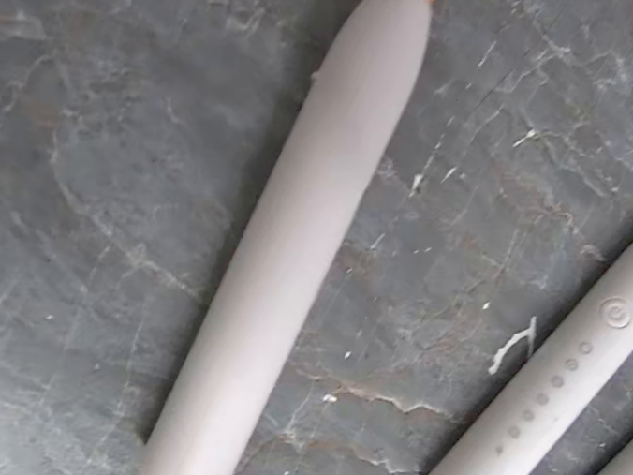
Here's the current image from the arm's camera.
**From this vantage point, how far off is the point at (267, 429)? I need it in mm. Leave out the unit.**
190

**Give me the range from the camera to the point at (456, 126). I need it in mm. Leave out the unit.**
203

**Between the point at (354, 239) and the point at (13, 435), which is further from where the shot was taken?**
point at (354, 239)

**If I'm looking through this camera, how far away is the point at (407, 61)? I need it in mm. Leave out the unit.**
167

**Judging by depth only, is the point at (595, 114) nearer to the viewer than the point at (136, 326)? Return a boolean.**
False

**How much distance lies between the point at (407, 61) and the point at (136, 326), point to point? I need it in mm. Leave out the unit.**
95

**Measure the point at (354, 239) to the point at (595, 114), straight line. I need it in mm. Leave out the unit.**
101

